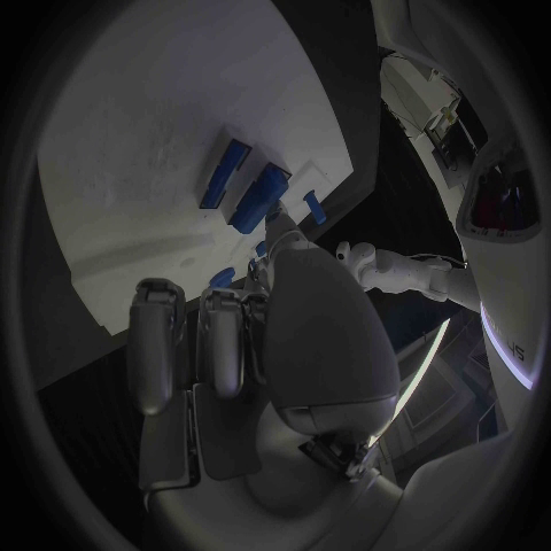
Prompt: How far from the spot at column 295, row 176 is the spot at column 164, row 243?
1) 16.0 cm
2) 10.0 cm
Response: 1)

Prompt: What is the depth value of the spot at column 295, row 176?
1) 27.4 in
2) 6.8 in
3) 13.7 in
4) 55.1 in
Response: 2)

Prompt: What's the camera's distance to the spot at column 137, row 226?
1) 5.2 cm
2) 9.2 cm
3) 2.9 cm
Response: 2)

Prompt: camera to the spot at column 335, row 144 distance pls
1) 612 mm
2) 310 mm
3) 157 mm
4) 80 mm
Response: 3)

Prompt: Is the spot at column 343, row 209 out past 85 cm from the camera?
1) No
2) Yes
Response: 1)

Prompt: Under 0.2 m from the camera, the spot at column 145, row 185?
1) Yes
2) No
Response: 1)

